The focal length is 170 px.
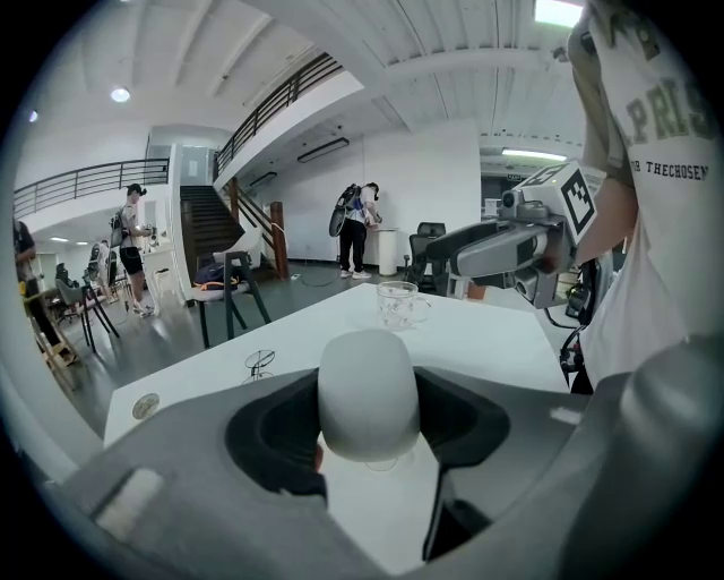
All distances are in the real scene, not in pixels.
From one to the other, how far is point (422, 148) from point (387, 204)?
110.3 cm

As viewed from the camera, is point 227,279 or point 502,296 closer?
point 227,279

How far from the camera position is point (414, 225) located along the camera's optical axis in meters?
2.716

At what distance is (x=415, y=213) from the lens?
2642 mm

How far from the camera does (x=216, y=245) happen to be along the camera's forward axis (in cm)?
265.1

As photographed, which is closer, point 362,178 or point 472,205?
point 472,205

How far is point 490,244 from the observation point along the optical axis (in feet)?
0.402

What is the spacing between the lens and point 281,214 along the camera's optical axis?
2.515 metres

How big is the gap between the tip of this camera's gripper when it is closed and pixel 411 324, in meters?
0.267

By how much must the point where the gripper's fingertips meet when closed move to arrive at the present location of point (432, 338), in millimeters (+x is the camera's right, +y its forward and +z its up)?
(126, 210, -54)

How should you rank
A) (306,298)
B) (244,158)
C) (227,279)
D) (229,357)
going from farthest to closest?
(244,158), (306,298), (227,279), (229,357)

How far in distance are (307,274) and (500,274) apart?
3.075 meters

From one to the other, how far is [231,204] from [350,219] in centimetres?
323.4

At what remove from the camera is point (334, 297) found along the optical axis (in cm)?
55.6

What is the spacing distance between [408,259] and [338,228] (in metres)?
1.187

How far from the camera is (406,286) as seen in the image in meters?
0.389

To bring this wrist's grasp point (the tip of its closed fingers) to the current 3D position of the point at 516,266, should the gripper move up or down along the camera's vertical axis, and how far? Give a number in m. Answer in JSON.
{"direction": "up", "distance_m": 0.069}

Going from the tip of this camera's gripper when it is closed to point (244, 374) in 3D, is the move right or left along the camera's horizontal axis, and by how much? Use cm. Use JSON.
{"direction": "left", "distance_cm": 20.4}

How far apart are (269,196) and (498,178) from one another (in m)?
6.341

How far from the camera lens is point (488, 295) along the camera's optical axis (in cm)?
239.2

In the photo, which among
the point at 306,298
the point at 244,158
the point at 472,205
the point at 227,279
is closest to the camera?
the point at 227,279

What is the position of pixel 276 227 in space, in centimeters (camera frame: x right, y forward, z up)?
(-143.7, 250.2, 92.9)

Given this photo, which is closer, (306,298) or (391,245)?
(306,298)

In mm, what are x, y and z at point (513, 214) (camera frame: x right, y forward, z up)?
(173, 155, 82)

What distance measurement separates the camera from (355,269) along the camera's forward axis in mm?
2663

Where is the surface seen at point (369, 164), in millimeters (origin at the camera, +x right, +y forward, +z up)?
(69, 2759, 2198)

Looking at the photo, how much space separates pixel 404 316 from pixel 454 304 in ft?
0.715
